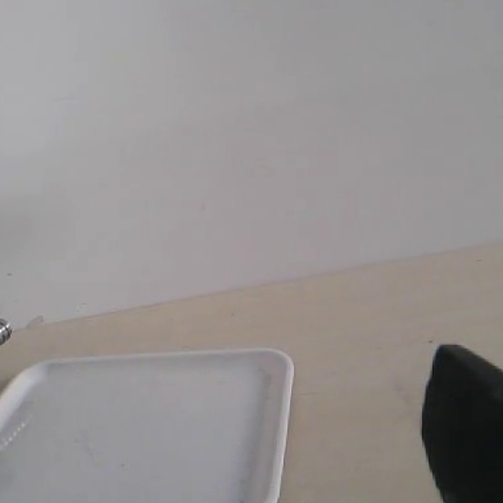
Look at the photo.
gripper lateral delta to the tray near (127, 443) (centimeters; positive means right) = -4.4
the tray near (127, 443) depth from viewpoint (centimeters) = 49.6
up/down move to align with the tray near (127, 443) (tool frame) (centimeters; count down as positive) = +26.8
